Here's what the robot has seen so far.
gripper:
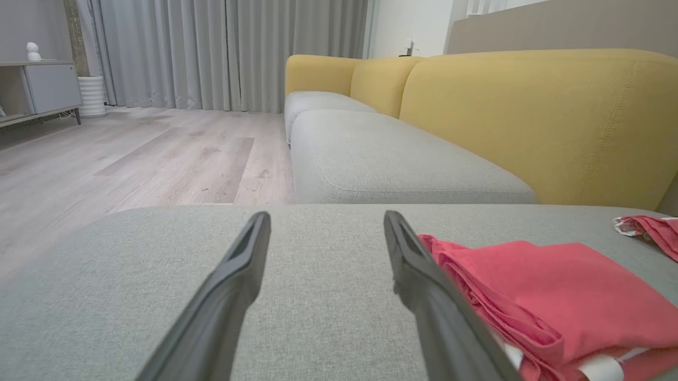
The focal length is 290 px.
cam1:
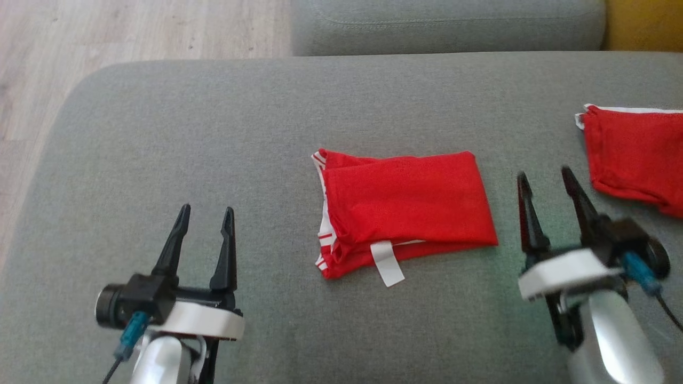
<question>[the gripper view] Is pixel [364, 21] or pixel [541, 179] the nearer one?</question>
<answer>pixel [541, 179]</answer>
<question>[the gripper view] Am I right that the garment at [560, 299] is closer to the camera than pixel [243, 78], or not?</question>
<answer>yep</answer>
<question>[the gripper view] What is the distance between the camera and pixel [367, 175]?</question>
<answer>2.1 ft</answer>
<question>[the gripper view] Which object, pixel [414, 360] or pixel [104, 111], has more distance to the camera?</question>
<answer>pixel [104, 111]</answer>
